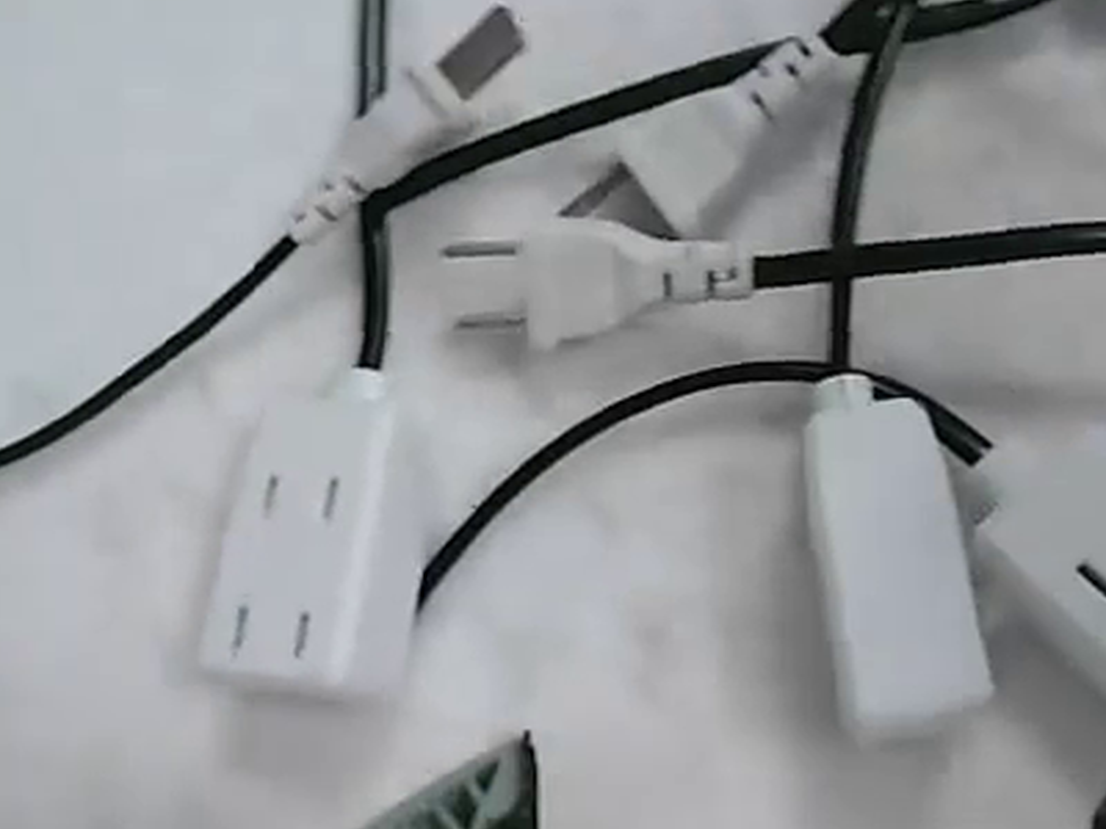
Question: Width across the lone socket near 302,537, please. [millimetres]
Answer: 31mm.

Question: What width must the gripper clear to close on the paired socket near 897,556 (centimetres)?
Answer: 2.0cm.

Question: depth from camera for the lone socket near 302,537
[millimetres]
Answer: 188mm.

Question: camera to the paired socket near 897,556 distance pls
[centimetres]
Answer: 17.6cm.

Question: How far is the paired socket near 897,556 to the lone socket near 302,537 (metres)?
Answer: 0.087m.

